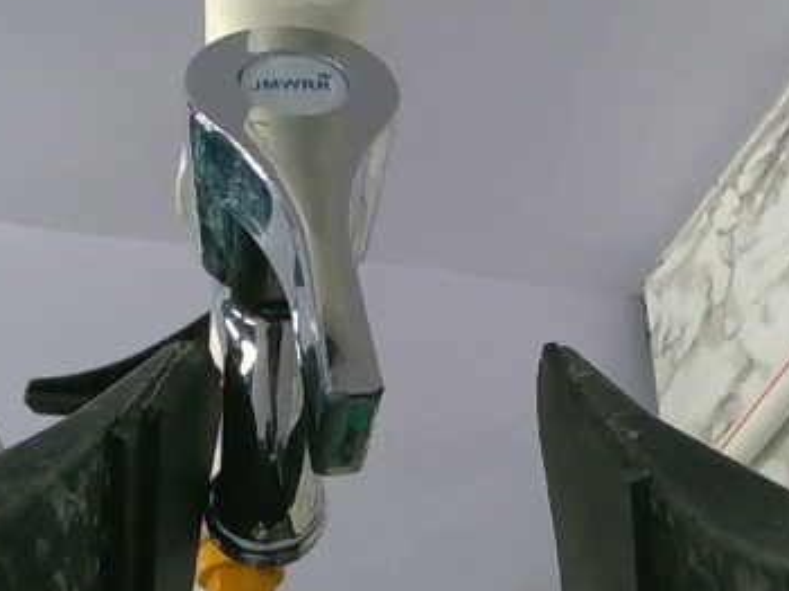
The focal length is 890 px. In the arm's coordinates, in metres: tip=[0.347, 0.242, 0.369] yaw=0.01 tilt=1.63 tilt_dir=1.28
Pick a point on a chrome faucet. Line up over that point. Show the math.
Chrome faucet: at (291, 104)
Where the gripper would land: right of the image
Error right in the image ≈ 0.047 m, after correcting for the viewing angle (in raw pixels, the point is left of the landing spot)
Error up in the image ≈ -0.002 m
Image right, in the arm's axes = (cos(yaw), sin(yaw)) = (cos(0.01), sin(0.01)) = (1.000, 0.010)
Image up, in the arm's axes = (-sin(yaw), cos(yaw)) = (-0.010, 1.000)
Move = error right × image right + error up × image up = 0.047 × (1.000, 0.010) + (-0.002) × (-0.010, 1.000) = (0.047, -0.002) m
Target = tip + move = (0.347, 0.242) + (0.047, -0.002) = (0.394, 0.240) m
Length of the move = √(0.047² + (-0.002)²) = 0.047 m
Lined up before the move (within 0.02 m)? 0.047 ≥ 0.02, so no
